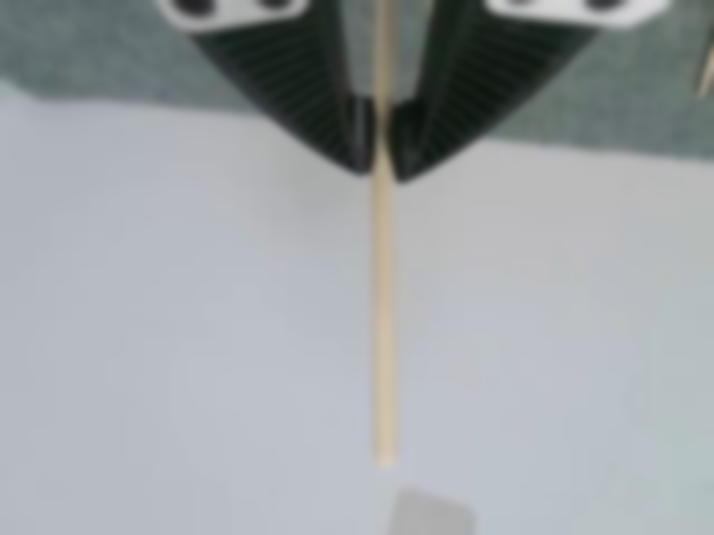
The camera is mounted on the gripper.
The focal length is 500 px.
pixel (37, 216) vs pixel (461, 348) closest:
pixel (461, 348)
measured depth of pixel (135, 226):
52.6 centimeters
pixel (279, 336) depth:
46.1 centimeters
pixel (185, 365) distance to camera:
45.1 centimeters
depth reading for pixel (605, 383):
43.1 centimeters
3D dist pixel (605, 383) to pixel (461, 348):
12.2 centimeters
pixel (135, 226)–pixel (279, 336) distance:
20.1 centimeters
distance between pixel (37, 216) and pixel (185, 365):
24.2 centimeters
